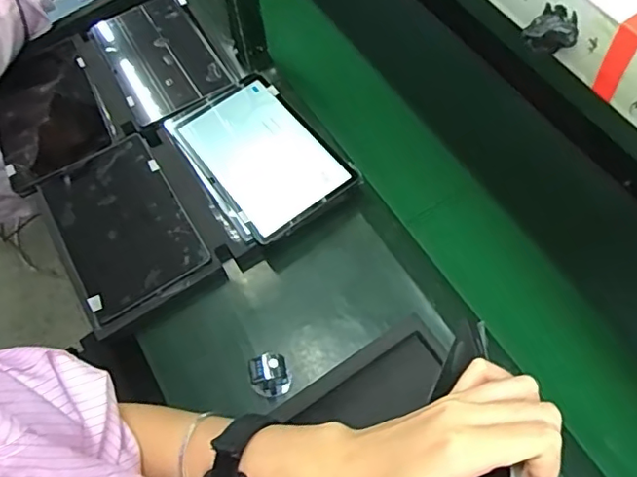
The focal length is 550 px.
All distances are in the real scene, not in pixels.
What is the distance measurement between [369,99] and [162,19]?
40.3cm

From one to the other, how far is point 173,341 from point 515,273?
48.2 cm

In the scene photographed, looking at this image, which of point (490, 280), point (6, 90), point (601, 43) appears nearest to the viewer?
point (601, 43)

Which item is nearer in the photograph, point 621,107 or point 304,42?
point 621,107

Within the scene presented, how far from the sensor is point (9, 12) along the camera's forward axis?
0.925 metres

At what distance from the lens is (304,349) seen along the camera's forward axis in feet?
2.424

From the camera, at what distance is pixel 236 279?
0.779 meters

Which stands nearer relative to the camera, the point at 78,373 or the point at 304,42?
the point at 78,373

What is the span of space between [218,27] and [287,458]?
0.852 m

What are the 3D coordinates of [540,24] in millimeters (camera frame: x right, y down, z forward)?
(138, -133, 341)

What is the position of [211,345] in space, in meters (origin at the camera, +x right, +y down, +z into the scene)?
(-0.151, 0.151, 0.774)

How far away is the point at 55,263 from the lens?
69.32 inches

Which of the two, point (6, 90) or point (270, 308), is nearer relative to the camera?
point (270, 308)

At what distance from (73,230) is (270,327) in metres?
0.325

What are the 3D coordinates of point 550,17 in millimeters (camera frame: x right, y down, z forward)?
(143, -137, 338)

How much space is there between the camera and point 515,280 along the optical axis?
28.90 inches

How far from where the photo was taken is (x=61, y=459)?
0.265 m

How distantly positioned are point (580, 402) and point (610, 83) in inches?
17.56

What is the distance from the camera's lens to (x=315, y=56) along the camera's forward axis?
3.347ft

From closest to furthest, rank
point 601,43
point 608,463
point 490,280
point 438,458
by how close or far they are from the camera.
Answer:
point 438,458, point 601,43, point 608,463, point 490,280

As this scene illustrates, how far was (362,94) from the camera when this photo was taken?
3.396 ft

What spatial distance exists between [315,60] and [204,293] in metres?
0.502

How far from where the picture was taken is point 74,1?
102.7 centimetres
